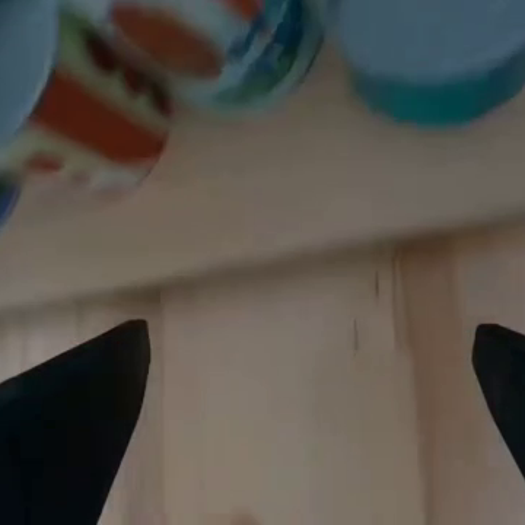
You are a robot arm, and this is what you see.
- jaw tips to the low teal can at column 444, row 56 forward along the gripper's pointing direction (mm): 32
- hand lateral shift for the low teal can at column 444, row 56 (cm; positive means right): 3.1
